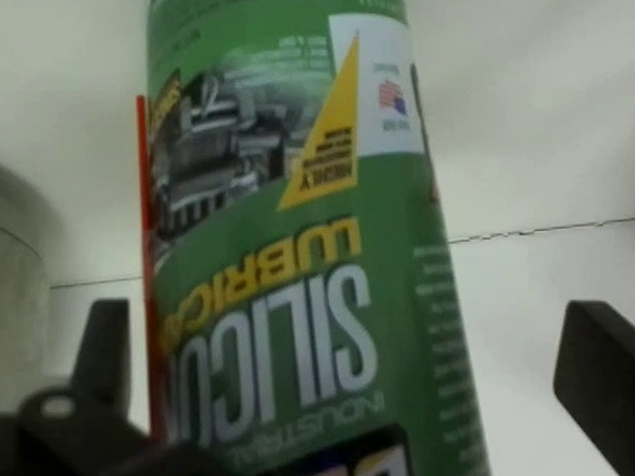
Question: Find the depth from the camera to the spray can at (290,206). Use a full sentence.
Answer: The z-distance from the camera to the spray can at (290,206) is 15 cm.

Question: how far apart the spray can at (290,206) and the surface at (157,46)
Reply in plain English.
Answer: Straight-line distance, the spray can at (290,206) to the surface at (157,46): 6 cm.

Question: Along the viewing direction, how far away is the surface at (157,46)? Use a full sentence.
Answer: The depth of the surface at (157,46) is 18 cm.

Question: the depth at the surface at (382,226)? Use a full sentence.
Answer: The distance from the camera to the surface at (382,226) is 15 cm.

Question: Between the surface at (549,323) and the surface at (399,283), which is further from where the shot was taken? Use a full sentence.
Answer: Comparing the surface at (399,283) with the surface at (549,323), the object at greater depth is the surface at (549,323).

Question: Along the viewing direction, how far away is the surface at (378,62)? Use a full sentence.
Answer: The distance from the camera to the surface at (378,62) is 17 cm.

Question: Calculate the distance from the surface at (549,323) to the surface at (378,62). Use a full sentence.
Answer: Measured in 3D, the distance from the surface at (549,323) to the surface at (378,62) is 23 cm.

